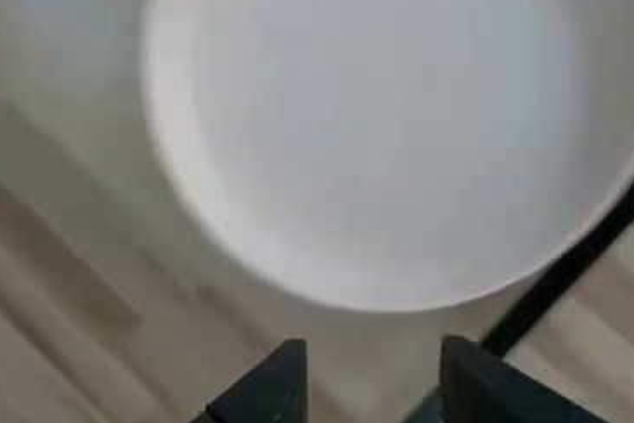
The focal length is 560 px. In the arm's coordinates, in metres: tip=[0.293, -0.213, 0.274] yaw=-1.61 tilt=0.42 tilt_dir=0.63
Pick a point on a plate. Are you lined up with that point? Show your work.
Plate: pixel (407, 118)
Going straight down, the gripper lands at: (421, 311)
Gap right in the image ≈ -0.009 m
Gap up in the image ≈ 0.075 m
Image right, in the arm's axes = (cos(yaw), sin(yaw)) = (cos(-1.61), sin(-1.61)) = (-0.039, -0.999)
Image up, in the arm's axes = (-sin(yaw), cos(yaw)) = (0.999, -0.039)
Move = gap right × image right + gap up × image up = -0.009 × (-0.039, -0.999) + 0.075 × (0.999, -0.039) = (0.075, 0.006) m
Goal = tip + move = (0.293, -0.213) + (0.075, 0.006) = (0.368, -0.207) m
Distance to move = √(0.075² + 0.006²) = 0.075 m
Lined up (within 0.02 m)? 0.075 ≥ 0.02, so no
